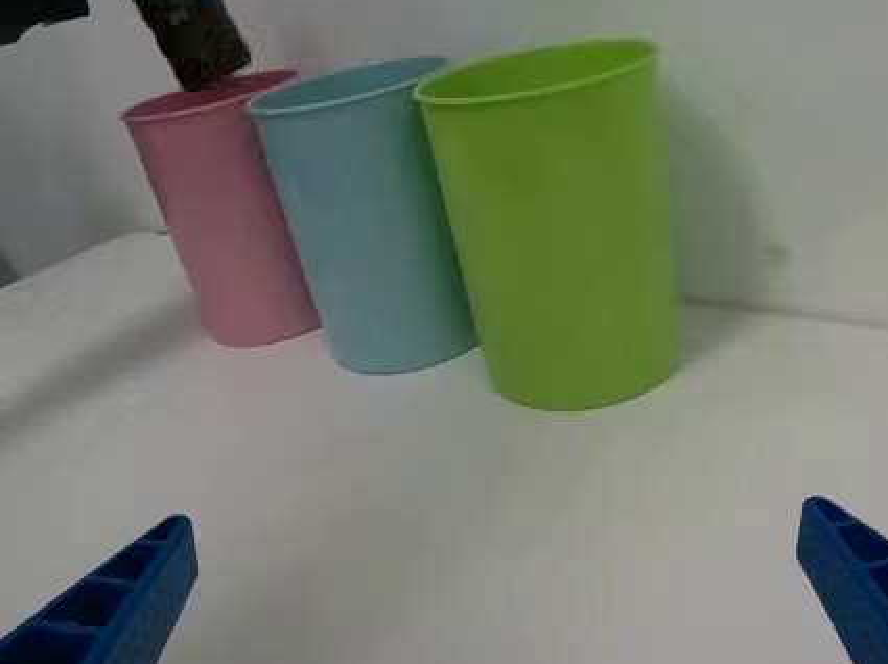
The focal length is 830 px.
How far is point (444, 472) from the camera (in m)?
0.506
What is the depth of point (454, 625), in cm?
39.7
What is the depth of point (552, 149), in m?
0.455
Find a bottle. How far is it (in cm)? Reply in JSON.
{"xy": [187, 15], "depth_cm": 63.4}
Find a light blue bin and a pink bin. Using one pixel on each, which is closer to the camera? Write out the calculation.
Light blue bin: at (356, 182), depth: about 55.2 cm
Pink bin: at (207, 170), depth: about 63.5 cm
Depths: 55.2 < 63.5
Closer: light blue bin
